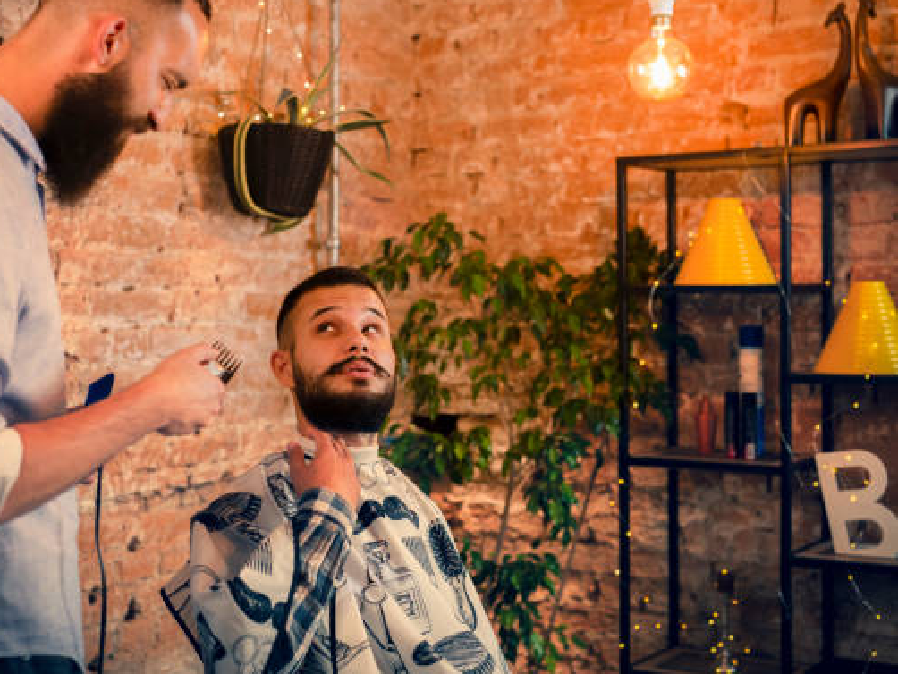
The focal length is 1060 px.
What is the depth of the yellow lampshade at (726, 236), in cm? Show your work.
Edge pixels: (674, 280), (777, 280)
True size ≈ 30.8 cm
Size in pixels = 777 - 674 = 103 px
Depth = focal length · true size / size in pixels = 1060 · 30.8 / 103 = 317.0 cm
